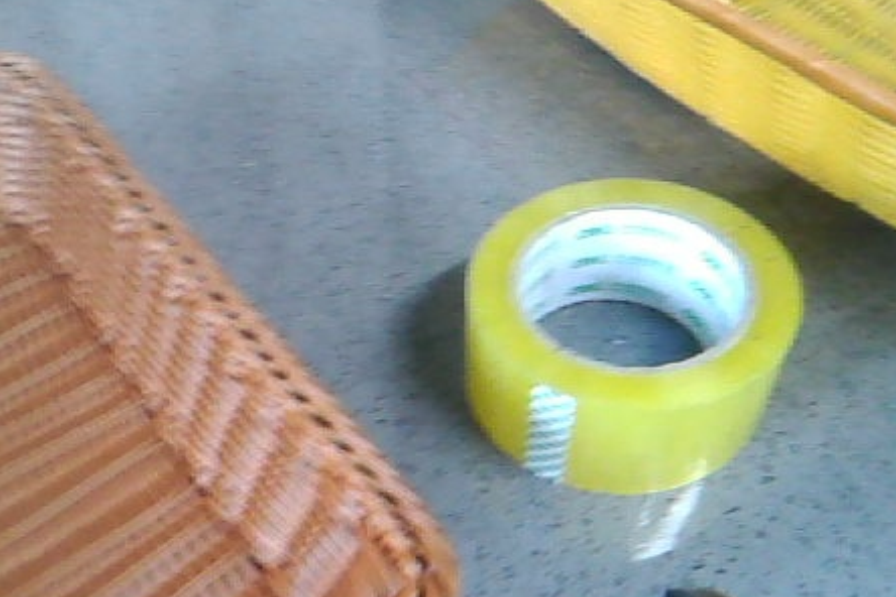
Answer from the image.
Prompt: Starting from the centre of the picture, which direction leads away from the brown wicker basket located at (17,402), right or left?
Response: right

Prompt: If this photo were printed across a two-page spread, which page would the brown wicker basket located at (17,402) be on, right or left?
Response: left

